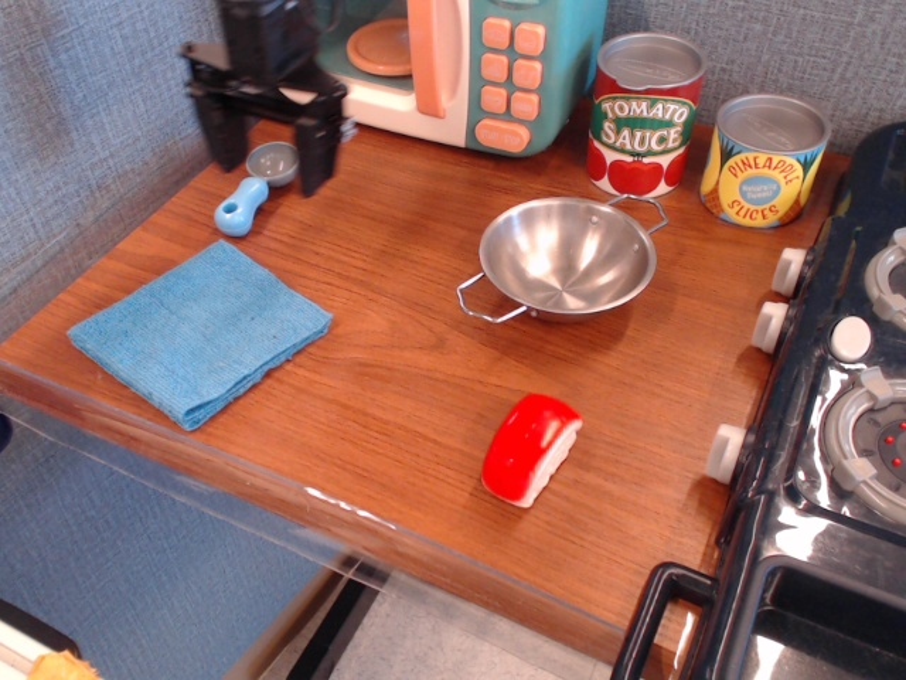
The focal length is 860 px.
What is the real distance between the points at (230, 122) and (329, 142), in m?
0.067
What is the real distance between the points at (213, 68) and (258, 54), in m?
0.036
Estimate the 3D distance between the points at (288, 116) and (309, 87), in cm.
2.8
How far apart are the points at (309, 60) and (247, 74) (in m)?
0.035
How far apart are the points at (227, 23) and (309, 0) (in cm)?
4.6
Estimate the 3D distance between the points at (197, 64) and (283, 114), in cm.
5.7
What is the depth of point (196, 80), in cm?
47.3
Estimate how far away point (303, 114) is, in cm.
45.4
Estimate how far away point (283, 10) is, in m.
0.428
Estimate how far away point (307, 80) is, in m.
0.443
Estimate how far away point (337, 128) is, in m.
0.450
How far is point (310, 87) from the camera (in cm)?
43.8
